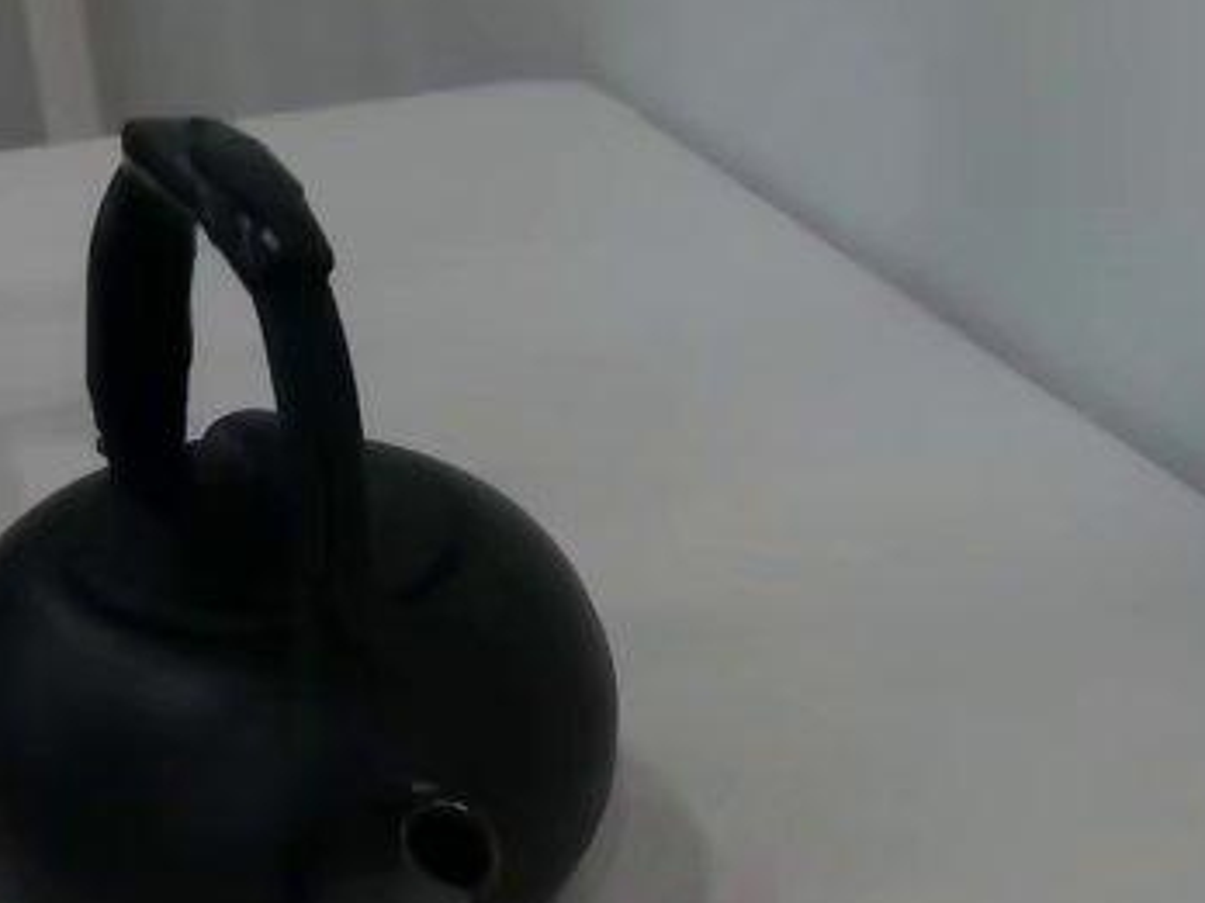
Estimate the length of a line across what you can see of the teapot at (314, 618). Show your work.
Real size ~ 11.6 cm
Opposite edges: (29, 514), (615, 728)
Size in pixels = sqrt((615 - 29)**2 + (728 - 514)**2) = 624 px
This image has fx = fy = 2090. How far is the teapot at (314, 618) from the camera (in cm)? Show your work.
Distance from the camera = focal length * real size / size in pixels = 2090 * 11.6 / 624 = 38.9 cm
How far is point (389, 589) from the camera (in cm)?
36.4
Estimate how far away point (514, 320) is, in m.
0.655
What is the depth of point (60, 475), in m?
0.576
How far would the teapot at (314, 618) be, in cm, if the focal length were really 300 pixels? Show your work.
Distance from the camera = focal length * real size / size in pixels = 300 * 11.6 / 624 = 5.6 cm
